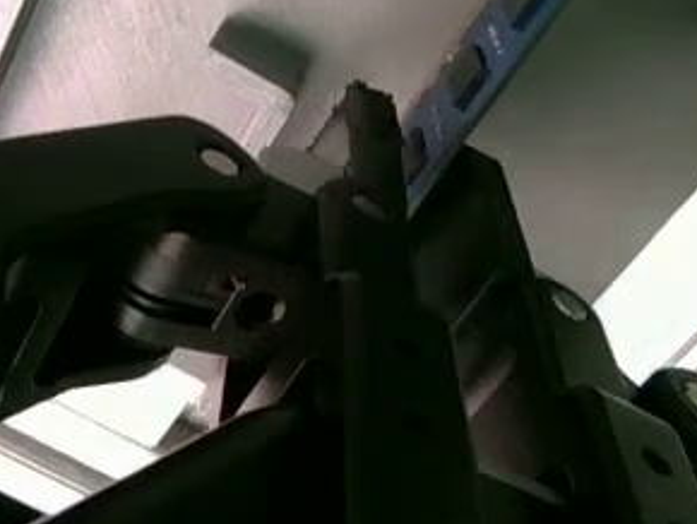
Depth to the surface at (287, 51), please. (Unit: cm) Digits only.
16.7
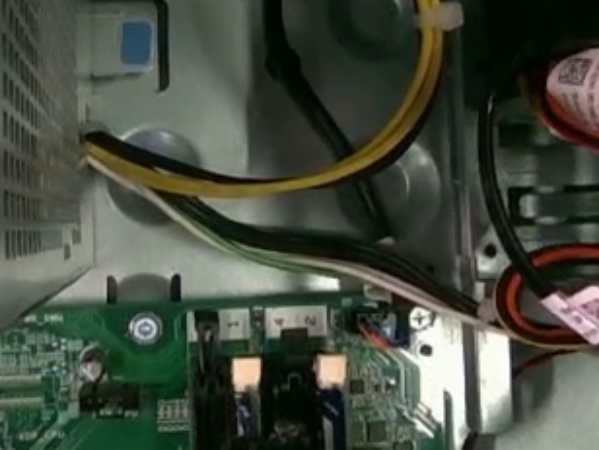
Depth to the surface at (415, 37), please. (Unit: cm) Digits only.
22.5
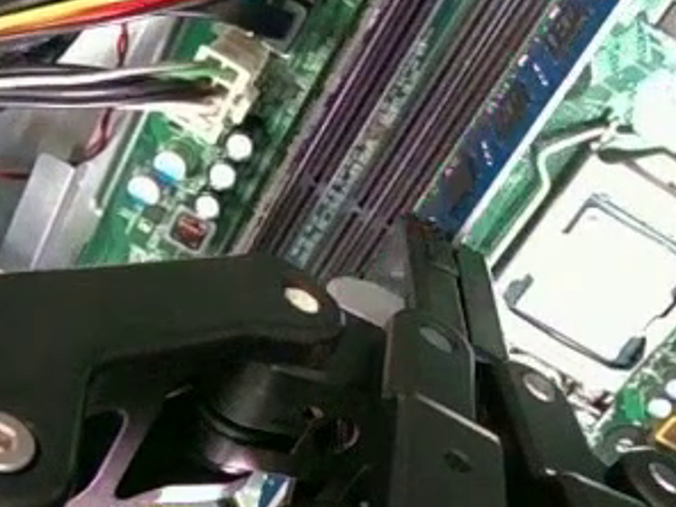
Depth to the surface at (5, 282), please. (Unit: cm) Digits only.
9.3
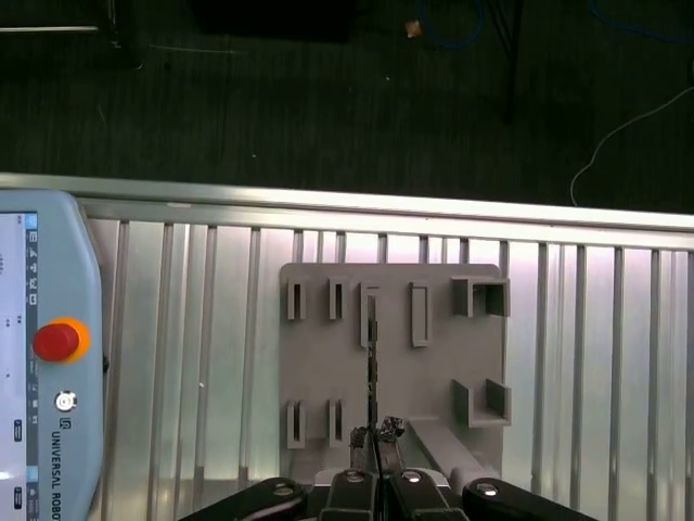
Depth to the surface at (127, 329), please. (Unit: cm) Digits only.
38.3
